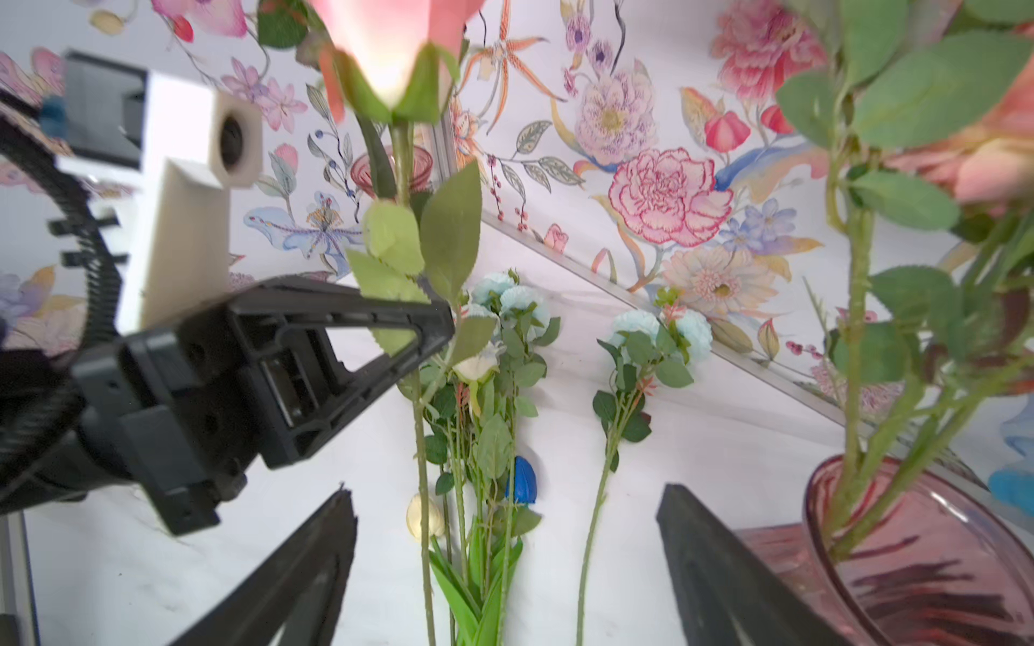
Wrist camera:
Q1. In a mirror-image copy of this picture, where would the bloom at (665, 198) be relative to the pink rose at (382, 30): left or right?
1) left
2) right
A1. 1

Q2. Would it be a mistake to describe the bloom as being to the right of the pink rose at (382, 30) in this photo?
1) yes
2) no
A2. 2

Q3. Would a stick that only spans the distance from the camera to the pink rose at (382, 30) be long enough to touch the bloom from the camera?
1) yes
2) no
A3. 2

